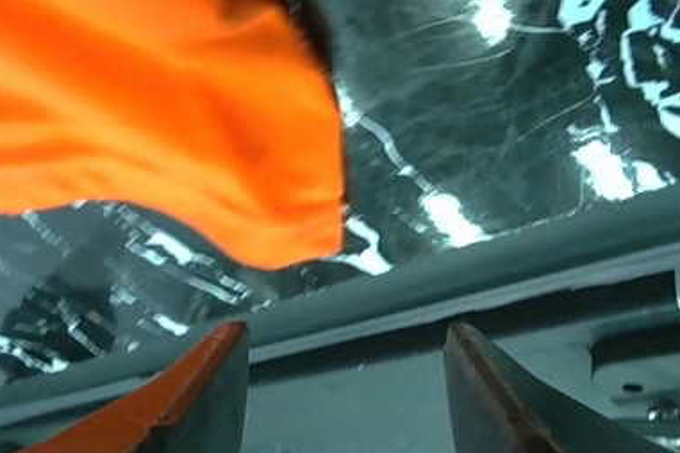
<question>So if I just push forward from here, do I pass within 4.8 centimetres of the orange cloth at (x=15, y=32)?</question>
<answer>nope</answer>
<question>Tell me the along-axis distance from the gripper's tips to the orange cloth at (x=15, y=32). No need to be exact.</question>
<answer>6 centimetres</answer>
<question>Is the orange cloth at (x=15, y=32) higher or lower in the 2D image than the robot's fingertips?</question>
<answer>higher</answer>
